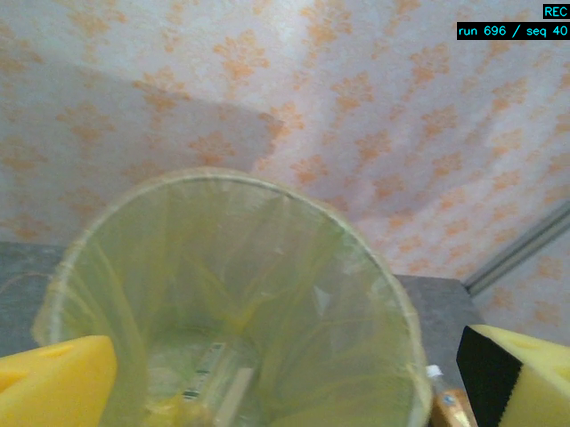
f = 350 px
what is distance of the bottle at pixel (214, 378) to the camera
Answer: 42.4 centimetres
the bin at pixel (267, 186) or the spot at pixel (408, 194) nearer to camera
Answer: the bin at pixel (267, 186)
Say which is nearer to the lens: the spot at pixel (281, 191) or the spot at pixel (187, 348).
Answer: the spot at pixel (281, 191)
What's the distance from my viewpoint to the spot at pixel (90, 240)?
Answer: 22.9 centimetres
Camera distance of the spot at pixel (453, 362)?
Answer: 65.4 centimetres
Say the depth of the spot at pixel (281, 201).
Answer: 34.6 centimetres
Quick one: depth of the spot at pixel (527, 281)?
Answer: 75.8 centimetres
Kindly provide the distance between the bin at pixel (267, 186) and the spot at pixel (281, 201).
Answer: 2.1 centimetres
